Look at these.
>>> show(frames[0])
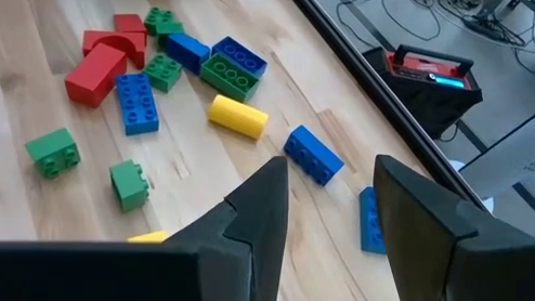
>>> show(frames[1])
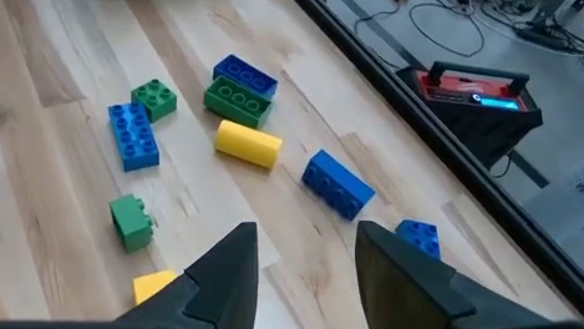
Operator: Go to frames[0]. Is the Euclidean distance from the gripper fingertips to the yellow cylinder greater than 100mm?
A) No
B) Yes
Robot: B
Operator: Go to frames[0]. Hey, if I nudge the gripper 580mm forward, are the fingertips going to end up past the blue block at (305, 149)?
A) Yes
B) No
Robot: A
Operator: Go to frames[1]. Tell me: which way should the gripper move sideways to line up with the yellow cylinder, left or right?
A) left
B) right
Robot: A
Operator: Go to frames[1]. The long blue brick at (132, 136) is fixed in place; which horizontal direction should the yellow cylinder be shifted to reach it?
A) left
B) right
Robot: A
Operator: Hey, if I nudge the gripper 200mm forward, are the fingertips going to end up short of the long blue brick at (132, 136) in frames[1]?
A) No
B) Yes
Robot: B
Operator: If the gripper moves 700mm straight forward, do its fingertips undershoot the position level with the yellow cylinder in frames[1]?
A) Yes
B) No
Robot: B
